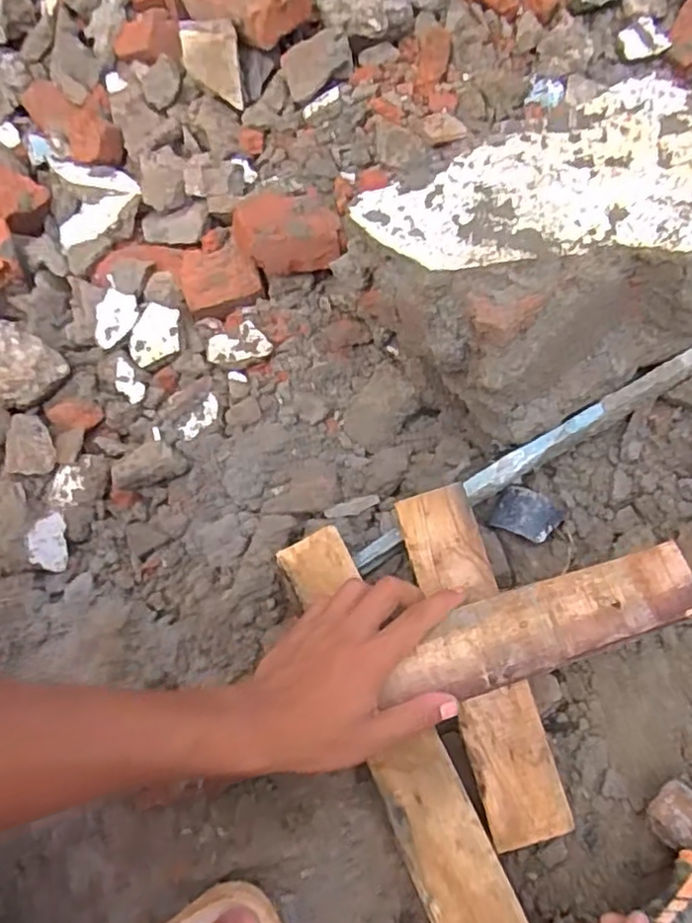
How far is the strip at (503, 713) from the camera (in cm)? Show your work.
Edge pixels: (426, 493), (537, 843)
True size ~ 26.6 cm
Size in pixels = sqrt((537 - 426)**2 + (843 - 493)**2) = 367 px
Focal length ~ 670 px
Distance = focal length * true size / size in pixels = 670 * 26.6 / 367 = 48.6 cm
